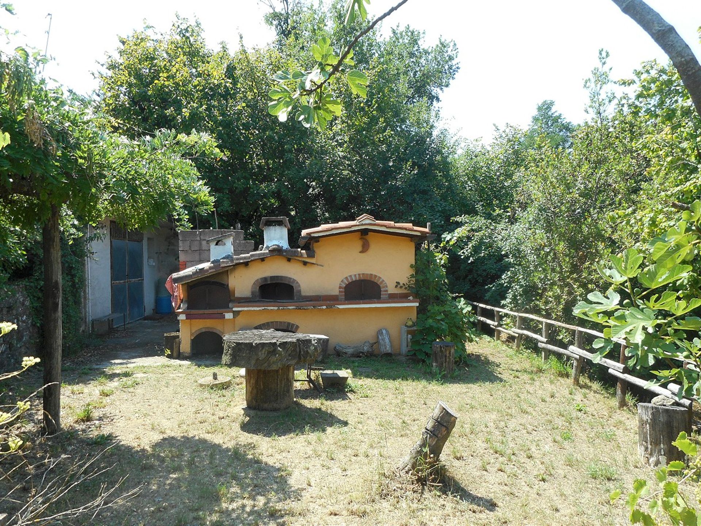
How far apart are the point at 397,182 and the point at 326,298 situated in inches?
336

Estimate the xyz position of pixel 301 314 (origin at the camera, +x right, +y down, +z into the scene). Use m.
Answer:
(-1.16, 1.22, 11.12)

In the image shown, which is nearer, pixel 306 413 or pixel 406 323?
pixel 306 413

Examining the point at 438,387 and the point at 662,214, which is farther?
the point at 438,387

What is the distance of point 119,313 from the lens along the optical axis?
15555mm

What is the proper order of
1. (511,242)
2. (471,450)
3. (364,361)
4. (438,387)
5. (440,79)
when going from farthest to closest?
(440,79)
(511,242)
(364,361)
(438,387)
(471,450)

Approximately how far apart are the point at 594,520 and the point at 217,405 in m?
5.25

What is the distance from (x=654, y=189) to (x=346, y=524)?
8396 mm

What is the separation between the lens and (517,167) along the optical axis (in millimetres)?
19188

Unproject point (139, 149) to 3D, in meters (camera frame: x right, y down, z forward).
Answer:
(-2.60, -1.40, 5.80)

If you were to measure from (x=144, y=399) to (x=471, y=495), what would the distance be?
5456mm

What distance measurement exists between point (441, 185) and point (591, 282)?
9.67 m

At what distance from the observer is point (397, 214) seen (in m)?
18.2

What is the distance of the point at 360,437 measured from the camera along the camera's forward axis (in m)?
6.04

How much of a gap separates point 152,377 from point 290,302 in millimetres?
3280

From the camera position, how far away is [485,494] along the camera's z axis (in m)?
4.68

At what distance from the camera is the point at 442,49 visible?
83.0 ft

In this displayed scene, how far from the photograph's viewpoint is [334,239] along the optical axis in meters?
11.3

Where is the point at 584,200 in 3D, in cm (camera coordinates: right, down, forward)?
(540, -144, 1088)

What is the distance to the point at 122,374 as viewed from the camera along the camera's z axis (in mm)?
9281

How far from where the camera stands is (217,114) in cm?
1778

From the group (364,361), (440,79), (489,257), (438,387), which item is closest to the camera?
(438,387)

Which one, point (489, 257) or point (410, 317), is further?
point (489, 257)
